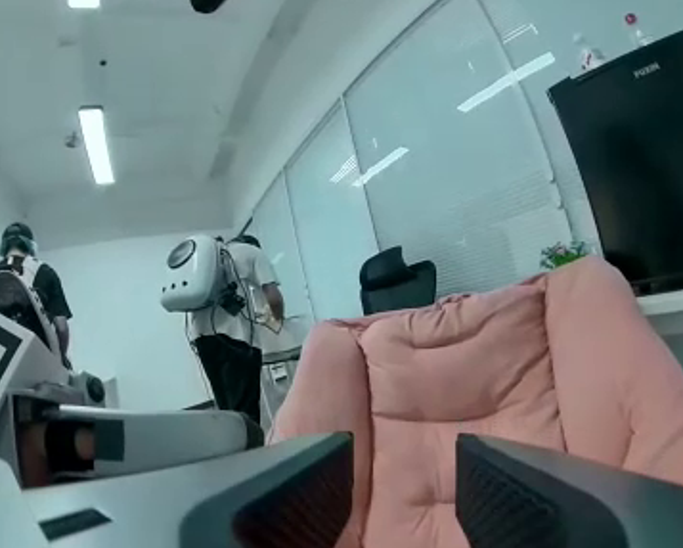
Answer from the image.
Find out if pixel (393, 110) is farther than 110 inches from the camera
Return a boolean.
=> false
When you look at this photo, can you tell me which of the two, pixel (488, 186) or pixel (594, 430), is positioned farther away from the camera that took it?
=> pixel (488, 186)
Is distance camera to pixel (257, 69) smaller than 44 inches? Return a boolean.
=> false
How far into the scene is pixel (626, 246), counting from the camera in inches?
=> 14.6
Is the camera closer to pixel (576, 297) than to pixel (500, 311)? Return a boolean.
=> true
